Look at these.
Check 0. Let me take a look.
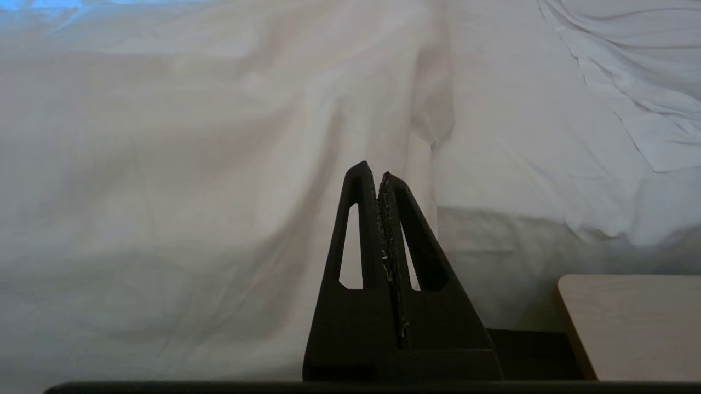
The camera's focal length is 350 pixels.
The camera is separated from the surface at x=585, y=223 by 37.1 cm.
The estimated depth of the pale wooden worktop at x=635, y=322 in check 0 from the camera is 32.6 cm.
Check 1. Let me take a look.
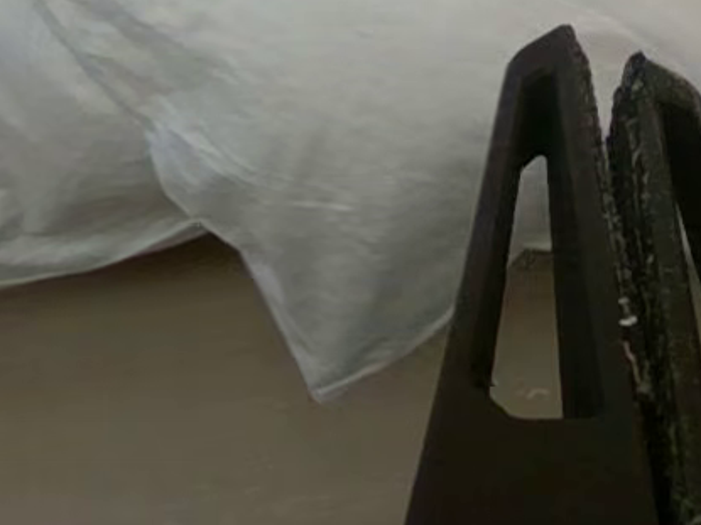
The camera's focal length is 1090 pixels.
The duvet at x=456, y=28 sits 50.9 cm from the camera.
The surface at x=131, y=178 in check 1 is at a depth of 71.2 cm.
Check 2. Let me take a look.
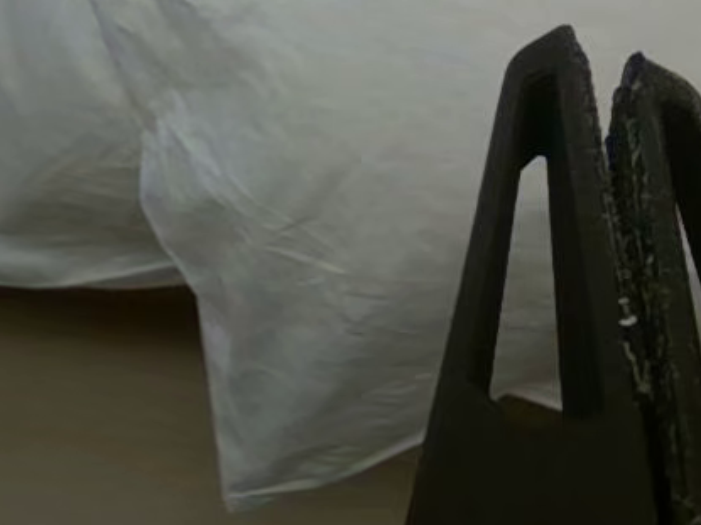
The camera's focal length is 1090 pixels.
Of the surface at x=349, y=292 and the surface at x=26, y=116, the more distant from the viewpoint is the surface at x=26, y=116.
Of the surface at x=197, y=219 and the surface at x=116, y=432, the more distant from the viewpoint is the surface at x=116, y=432.
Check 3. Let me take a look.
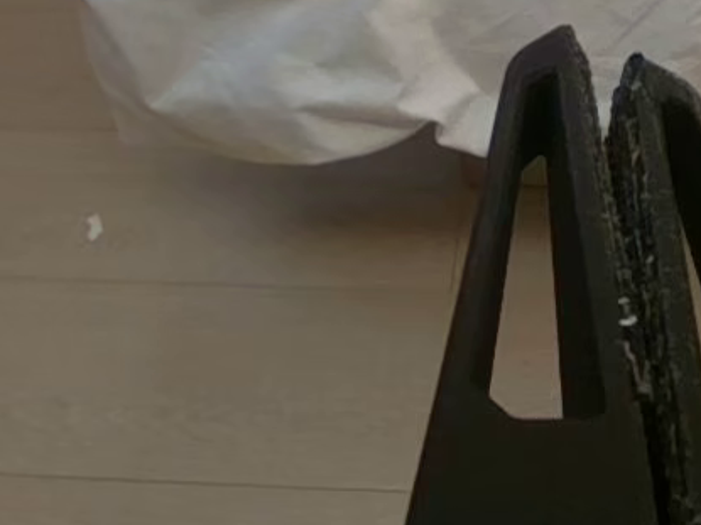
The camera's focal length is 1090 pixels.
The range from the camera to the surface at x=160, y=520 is 91.9 cm.
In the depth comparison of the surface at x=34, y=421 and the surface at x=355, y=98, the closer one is the surface at x=355, y=98.
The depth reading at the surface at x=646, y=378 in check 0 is 29.3 cm.
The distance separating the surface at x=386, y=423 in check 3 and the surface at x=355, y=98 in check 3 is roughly 29.3 cm.
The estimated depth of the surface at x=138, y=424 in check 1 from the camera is 104.3 cm.
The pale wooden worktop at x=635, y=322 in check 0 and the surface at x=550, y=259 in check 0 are 9.2 cm apart.
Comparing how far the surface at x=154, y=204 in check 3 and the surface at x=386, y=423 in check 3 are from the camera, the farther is the surface at x=154, y=204 in check 3.
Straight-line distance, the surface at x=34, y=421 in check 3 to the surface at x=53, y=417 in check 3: 1.5 cm.
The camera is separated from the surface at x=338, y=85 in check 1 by 54.7 cm.
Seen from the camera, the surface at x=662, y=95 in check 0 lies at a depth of 43.7 cm.
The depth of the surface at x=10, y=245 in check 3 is 113.1 cm.
